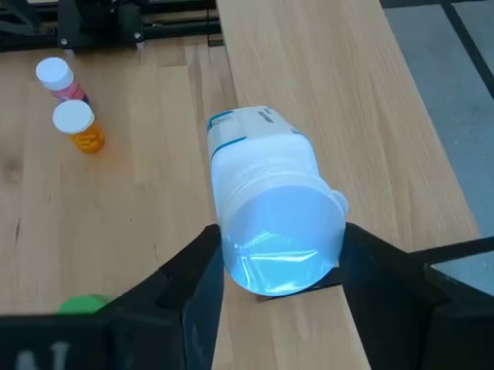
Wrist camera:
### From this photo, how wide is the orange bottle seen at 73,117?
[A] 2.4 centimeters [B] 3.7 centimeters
B

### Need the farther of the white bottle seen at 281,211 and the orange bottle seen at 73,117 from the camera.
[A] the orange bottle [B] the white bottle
A

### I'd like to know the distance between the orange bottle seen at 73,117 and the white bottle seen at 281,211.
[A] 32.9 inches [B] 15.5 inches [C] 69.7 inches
B

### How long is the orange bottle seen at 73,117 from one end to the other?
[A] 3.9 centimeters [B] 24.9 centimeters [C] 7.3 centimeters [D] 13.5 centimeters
C

